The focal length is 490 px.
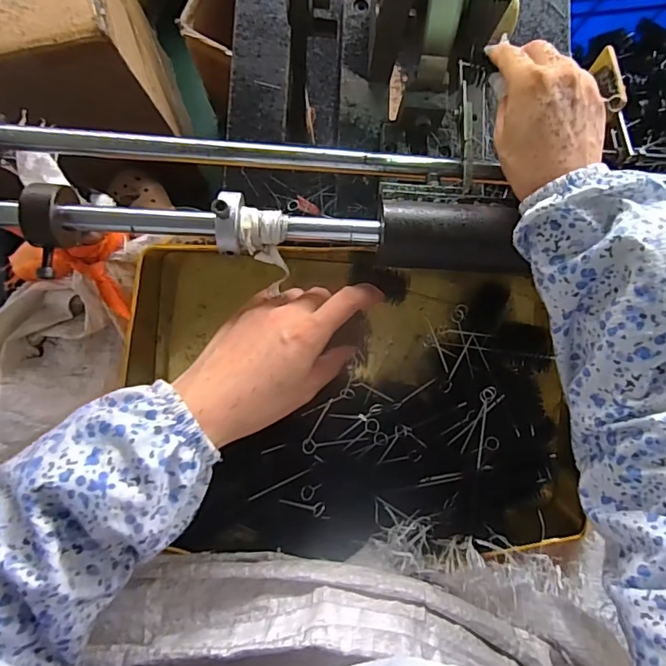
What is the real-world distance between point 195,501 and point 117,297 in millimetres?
173

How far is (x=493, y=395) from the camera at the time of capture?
370 millimetres

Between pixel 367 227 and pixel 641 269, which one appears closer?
pixel 641 269

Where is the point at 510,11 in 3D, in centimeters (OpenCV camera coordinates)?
(14.5, -26.1, 36.5)

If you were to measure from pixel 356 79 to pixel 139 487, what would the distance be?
349mm

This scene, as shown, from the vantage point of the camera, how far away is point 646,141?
532 mm

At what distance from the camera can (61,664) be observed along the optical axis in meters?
0.278

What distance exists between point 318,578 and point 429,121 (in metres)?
0.331

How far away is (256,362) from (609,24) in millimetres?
640

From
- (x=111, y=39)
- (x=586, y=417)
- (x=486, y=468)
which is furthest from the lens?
(x=111, y=39)

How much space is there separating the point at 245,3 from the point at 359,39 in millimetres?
110

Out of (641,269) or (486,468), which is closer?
(641,269)

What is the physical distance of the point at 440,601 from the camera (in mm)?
316

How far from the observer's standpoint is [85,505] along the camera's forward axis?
24.8 centimetres

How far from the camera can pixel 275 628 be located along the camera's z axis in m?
0.301

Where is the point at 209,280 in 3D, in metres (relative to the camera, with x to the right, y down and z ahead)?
(-0.094, -0.044, 0.402)

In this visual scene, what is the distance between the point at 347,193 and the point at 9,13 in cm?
41.7

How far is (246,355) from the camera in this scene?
29.2 cm

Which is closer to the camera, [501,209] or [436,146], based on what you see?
[501,209]

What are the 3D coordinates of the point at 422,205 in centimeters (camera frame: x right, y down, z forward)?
(5.9, -8.3, 30.4)

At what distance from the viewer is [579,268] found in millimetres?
252

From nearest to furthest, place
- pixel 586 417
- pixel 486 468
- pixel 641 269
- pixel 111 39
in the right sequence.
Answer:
1. pixel 641 269
2. pixel 586 417
3. pixel 486 468
4. pixel 111 39

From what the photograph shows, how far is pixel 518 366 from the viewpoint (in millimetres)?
392
